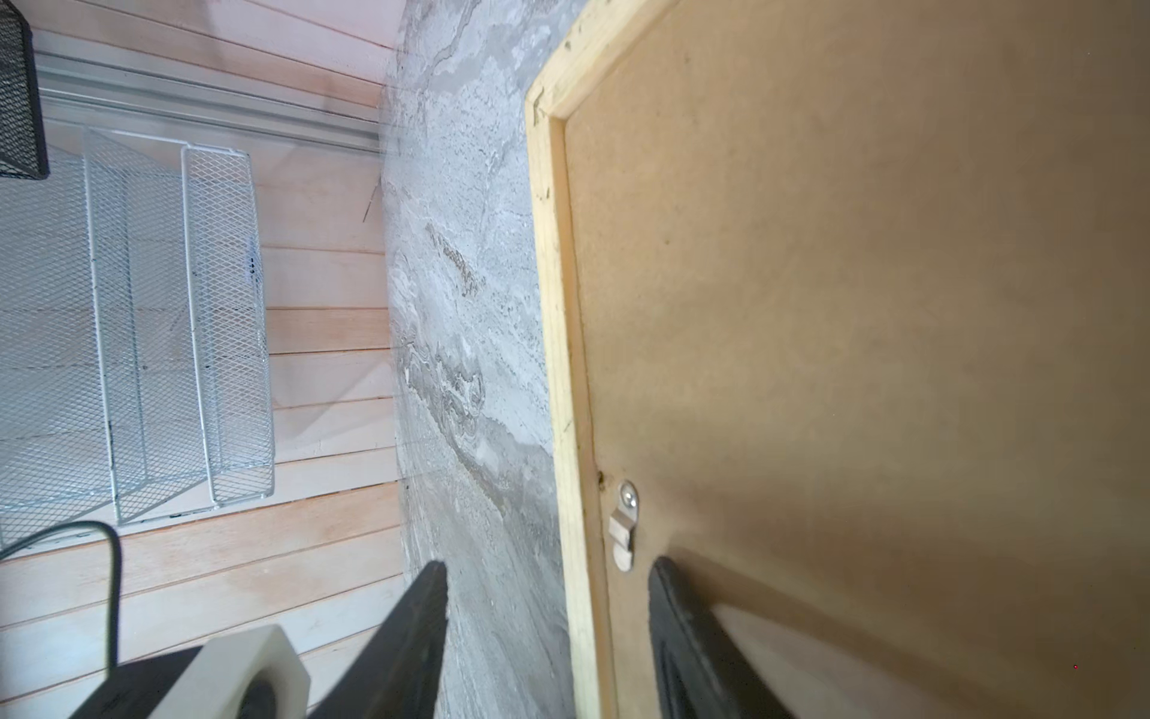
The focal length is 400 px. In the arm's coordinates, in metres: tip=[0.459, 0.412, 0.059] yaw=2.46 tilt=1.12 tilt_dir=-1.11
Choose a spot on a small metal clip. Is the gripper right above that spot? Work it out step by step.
Small metal clip: pixel (624, 525)
Spot straight below the gripper: (637, 548)
Offset right in the picture ≈ -0.005 m
Offset up in the picture ≈ 0.003 m
Picture right, in the arm's axes = (cos(yaw), sin(yaw)) = (cos(2.46), sin(2.46)) = (-0.777, 0.630)
Picture up, in the arm's axes = (-sin(yaw), cos(yaw)) = (-0.630, -0.777)
Move = offset right × picture right + offset up × picture up = -0.005 × (-0.777, 0.630) + 0.003 × (-0.630, -0.777) = (0.002, -0.005) m
Goal = tip + move = (0.459, 0.412) + (0.002, -0.005) = (0.461, 0.407) m
Length of the move = √(0.002² + (-0.005)²) = 0.005 m
Lined up (within 0.02 m)? 0.005 < 0.02, so yes
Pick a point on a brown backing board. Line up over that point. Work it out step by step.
Brown backing board: pixel (870, 312)
Spot straight below the gripper: (637, 548)
Offset right in the picture ≈ 0.050 m
Offset up in the picture ≈ 0.059 m
Picture right, in the arm's axes = (cos(yaw), sin(yaw)) = (cos(2.46), sin(2.46)) = (-0.777, 0.630)
Picture up, in the arm's axes = (-sin(yaw), cos(yaw)) = (-0.630, -0.777)
Move = offset right × picture right + offset up × picture up = 0.050 × (-0.777, 0.630) + 0.059 × (-0.630, -0.777) = (-0.076, -0.014) m
Goal = tip + move = (0.459, 0.412) + (-0.076, -0.014) = (0.383, 0.398) m
Length of the move = √((-0.076)² + (-0.014)²) = 0.077 m
Lined up to begin with (within 0.02 m)? 0.077 ≥ 0.02, so no
